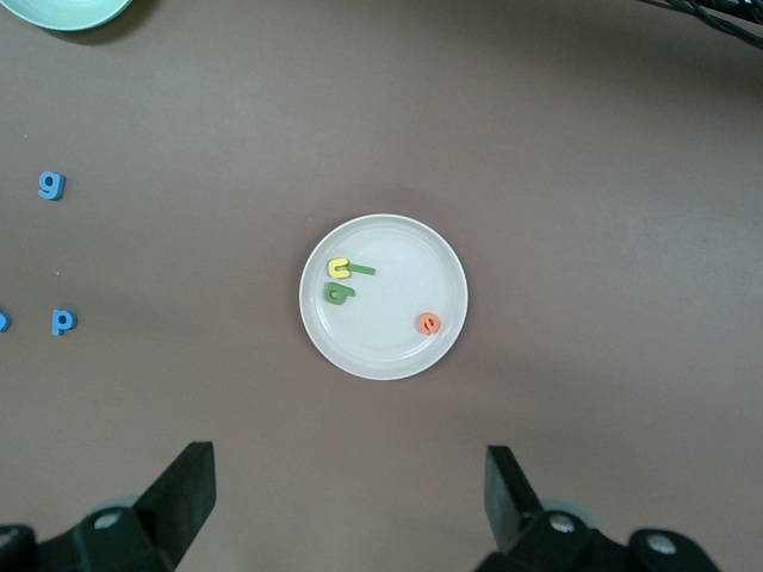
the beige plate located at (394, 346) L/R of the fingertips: right
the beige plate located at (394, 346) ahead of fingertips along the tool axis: 0.401 metres
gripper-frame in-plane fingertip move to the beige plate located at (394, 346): 0.026 metres right, then 0.059 metres down
